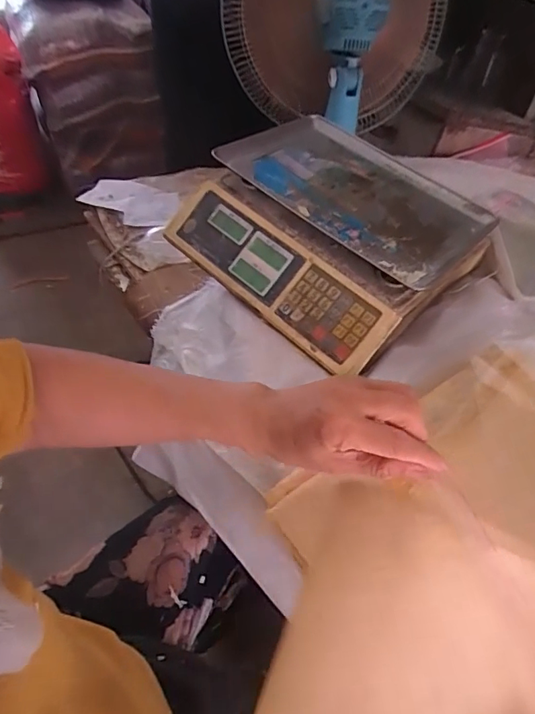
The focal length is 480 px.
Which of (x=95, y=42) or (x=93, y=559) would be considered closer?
(x=93, y=559)

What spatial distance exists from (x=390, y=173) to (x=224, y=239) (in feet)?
0.877

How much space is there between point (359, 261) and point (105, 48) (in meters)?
1.307

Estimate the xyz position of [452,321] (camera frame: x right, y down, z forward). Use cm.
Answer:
(22.6, -4.4, 58.3)

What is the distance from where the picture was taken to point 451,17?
1171mm

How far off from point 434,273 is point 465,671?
39.5 cm

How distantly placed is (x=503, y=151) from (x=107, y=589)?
1080mm

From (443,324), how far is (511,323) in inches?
2.96

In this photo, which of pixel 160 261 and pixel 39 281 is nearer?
pixel 160 261

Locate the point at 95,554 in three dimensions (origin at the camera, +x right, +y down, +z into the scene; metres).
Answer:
(-0.200, 0.230, 0.555)

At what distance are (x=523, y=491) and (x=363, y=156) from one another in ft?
1.703

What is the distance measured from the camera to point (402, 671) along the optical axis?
28.6cm

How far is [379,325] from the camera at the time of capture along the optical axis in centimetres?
54.3

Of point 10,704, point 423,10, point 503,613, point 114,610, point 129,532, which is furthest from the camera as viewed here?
point 423,10

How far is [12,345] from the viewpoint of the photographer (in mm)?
356

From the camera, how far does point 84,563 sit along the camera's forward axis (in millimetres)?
549

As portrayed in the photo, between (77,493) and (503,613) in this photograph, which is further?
(77,493)

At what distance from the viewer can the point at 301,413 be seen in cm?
31.3

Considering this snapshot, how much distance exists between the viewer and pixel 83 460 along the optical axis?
1.057 m

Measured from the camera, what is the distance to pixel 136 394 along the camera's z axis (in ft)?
1.208

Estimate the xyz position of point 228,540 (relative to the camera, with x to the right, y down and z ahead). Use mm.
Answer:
(-44, 204, 532)

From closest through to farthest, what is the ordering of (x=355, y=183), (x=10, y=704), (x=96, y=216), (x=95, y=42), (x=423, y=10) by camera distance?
(x=10, y=704)
(x=355, y=183)
(x=423, y=10)
(x=96, y=216)
(x=95, y=42)

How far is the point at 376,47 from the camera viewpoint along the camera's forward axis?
820 mm
